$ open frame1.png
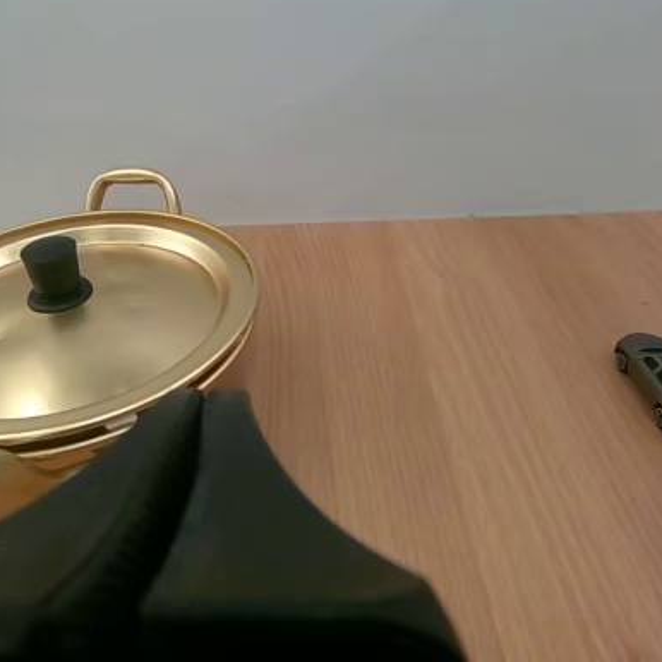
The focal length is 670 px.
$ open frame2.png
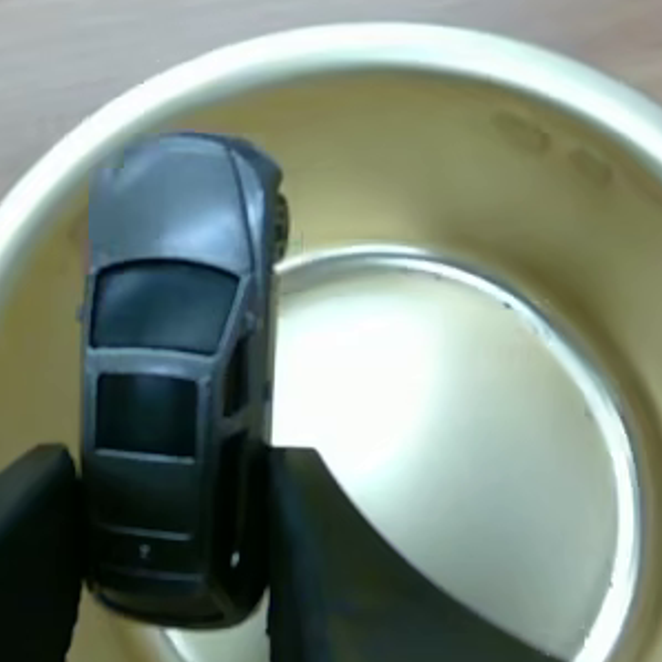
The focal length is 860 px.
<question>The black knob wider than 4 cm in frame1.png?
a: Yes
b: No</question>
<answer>b</answer>
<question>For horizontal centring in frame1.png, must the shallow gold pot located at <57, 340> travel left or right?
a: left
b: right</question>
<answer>b</answer>
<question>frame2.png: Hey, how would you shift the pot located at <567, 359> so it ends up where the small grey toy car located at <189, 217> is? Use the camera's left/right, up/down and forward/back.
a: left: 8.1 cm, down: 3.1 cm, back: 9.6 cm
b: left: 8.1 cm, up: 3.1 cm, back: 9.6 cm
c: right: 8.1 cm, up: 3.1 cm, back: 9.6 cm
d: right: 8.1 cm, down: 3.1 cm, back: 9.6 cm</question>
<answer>b</answer>
